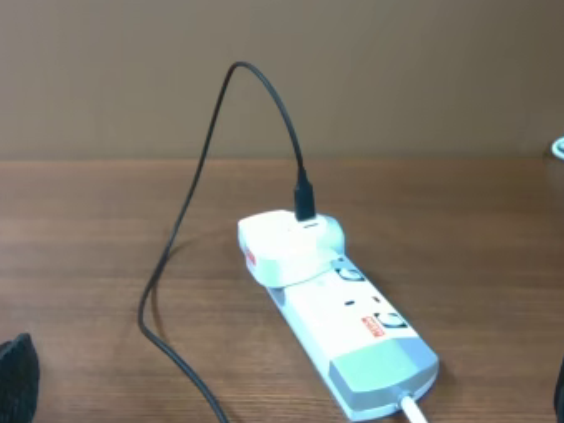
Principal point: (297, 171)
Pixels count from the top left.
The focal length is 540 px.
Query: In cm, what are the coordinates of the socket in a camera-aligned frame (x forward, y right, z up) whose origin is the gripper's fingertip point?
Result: (26.2, 2.6, -5.7)
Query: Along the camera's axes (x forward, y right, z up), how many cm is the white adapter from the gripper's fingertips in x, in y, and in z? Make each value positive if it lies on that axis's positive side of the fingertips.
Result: (27.9, -0.5, -1.5)
